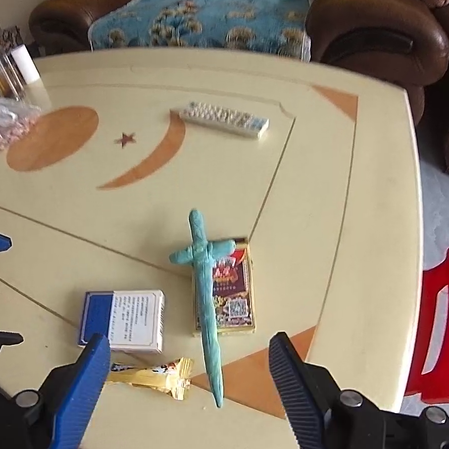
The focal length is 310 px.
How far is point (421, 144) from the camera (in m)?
0.98
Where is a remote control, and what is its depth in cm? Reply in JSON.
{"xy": [220, 119], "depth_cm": 44.0}
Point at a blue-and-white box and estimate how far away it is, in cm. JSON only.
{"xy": [124, 320], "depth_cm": 30.0}
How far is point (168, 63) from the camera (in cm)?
60.6
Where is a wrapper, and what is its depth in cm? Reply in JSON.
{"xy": [154, 376], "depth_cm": 26.0}
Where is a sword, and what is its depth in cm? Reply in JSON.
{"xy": [207, 298], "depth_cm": 28.8}
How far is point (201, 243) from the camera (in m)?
0.31
